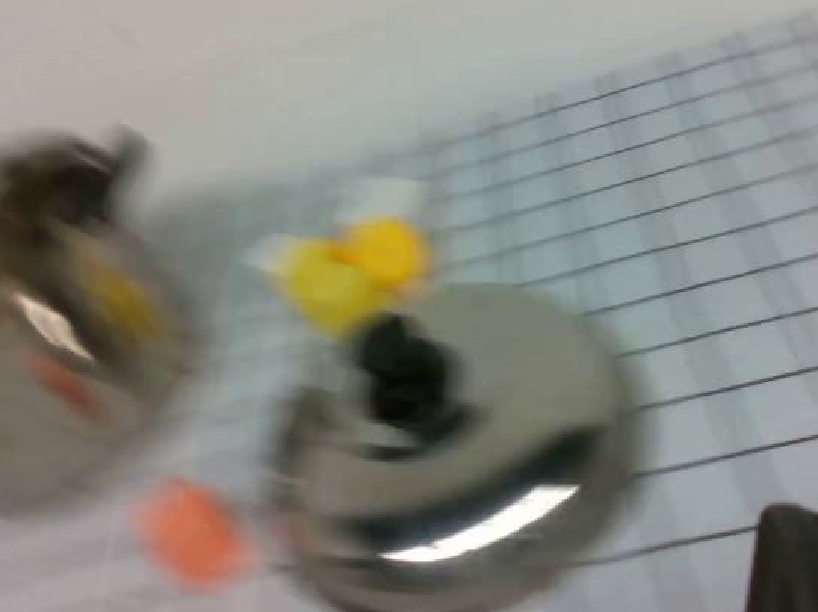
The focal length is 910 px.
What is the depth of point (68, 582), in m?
0.521
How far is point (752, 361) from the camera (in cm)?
46.3
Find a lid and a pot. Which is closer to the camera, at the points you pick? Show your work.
Lid: pixel (458, 458), depth: about 43.5 cm
Pot: pixel (58, 352), depth: about 53.5 cm
Comparison: 43.5 < 53.5
Answer: lid
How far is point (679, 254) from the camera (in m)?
0.540
